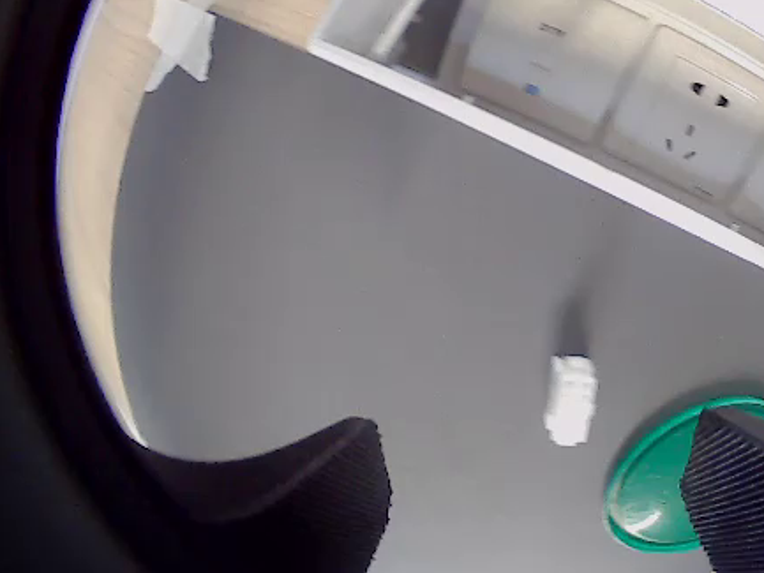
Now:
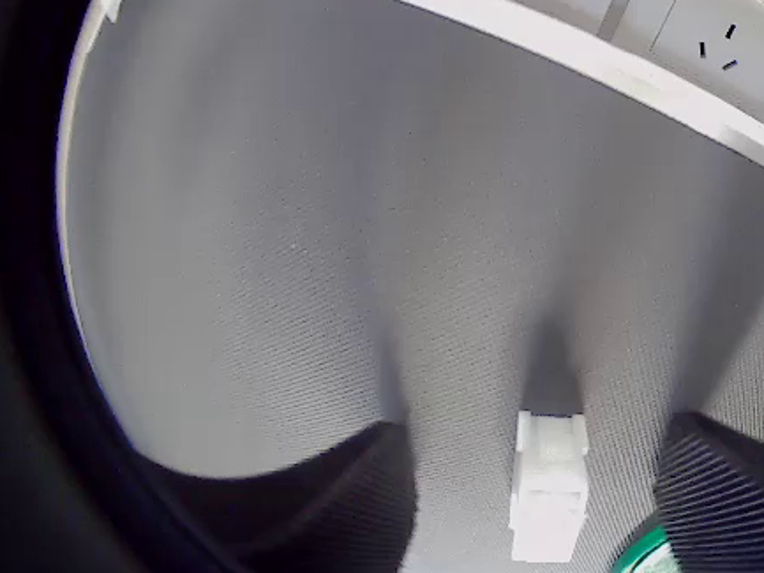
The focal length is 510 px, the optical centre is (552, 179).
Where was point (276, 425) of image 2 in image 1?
[395, 383]
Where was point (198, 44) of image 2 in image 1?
[345, 139]
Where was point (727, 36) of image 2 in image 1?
[688, 134]
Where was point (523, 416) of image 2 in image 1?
[555, 358]
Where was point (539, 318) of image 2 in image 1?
[568, 302]
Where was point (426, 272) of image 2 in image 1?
[512, 280]
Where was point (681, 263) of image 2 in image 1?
[638, 276]
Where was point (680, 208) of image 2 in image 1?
[637, 249]
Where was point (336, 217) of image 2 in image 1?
[462, 252]
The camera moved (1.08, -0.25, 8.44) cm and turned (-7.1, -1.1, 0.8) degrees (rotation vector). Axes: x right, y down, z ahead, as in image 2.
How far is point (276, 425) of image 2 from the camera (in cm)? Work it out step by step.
In image 1: (395, 383)
Lens distortion: too large to triangulate
Depth ≈ 7.6 cm
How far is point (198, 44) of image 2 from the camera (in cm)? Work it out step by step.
In image 1: (345, 139)
Lens distortion: too large to triangulate
Depth ≈ 7.5 cm
